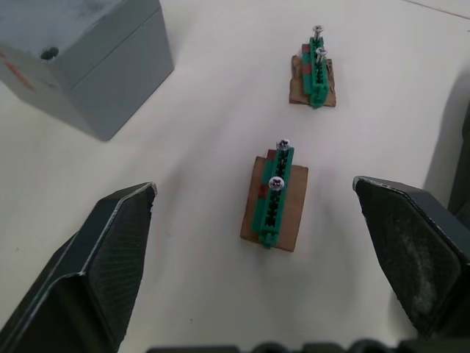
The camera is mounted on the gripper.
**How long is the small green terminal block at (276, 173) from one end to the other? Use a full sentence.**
The overall length of the small green terminal block at (276, 173) works out to 4.7 centimeters.

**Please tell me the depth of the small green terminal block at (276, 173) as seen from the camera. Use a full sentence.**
The small green terminal block at (276, 173) sits 13.1 centimeters from the camera.

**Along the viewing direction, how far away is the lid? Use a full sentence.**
Looking through the camera, the lid is about 12.0 centimeters away.

